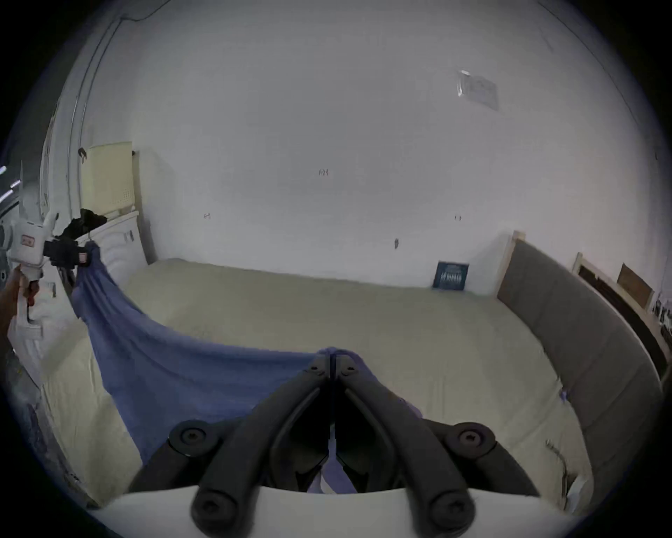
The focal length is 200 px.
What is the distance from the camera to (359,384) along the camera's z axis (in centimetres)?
7.7

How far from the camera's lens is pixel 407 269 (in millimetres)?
889

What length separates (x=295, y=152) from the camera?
28.96 inches

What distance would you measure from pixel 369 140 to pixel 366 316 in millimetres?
678

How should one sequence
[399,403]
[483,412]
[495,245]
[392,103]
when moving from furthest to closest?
[495,245] → [392,103] → [483,412] → [399,403]

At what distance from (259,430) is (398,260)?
35.13 inches

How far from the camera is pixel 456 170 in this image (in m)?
0.676

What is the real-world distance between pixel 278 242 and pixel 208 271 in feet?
1.372

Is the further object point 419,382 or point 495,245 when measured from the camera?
point 495,245

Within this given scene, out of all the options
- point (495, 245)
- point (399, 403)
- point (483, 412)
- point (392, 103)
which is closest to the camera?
point (399, 403)

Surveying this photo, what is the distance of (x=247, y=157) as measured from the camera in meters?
0.762

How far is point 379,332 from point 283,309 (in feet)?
1.113

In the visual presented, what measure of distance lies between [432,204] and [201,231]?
119.4 centimetres

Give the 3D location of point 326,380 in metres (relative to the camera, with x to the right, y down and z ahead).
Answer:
(-0.005, 0.053, 0.085)

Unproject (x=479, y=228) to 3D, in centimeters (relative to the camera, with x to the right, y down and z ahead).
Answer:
(66.6, -18.8, 75.7)

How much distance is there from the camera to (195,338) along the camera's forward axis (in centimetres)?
49.3

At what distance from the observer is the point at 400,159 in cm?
69.9

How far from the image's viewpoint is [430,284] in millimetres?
904

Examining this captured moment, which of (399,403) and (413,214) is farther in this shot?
(413,214)

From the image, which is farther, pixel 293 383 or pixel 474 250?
pixel 474 250

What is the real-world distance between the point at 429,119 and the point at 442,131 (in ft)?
0.236

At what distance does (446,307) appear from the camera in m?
0.727

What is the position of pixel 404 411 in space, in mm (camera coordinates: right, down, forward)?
(24, 50, 56)
